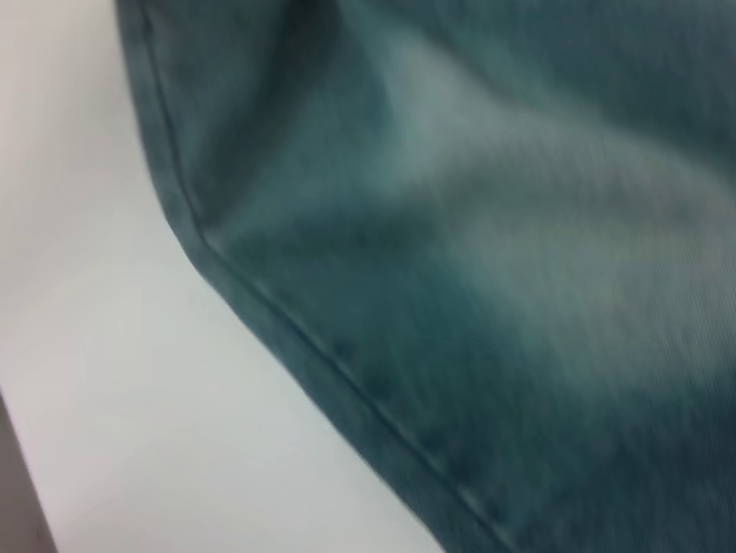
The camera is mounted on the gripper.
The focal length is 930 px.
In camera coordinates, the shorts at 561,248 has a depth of 12.6 inches.
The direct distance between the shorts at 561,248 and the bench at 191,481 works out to 6.3 inches.
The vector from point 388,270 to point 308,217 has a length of 1.9 inches.
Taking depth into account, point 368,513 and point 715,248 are 5.6 inches apart.
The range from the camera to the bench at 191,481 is 13.8 inches.
